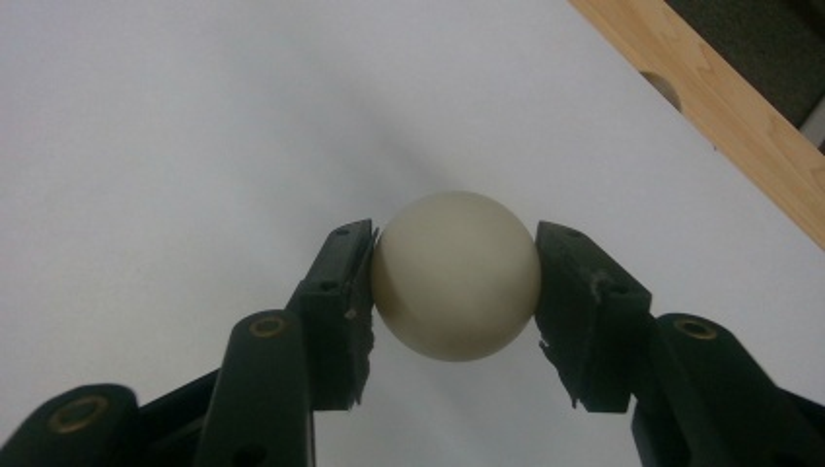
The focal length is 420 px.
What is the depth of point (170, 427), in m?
0.06
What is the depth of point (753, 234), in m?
0.28
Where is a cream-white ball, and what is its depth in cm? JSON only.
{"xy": [454, 273], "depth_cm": 8.6}
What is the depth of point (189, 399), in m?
0.07
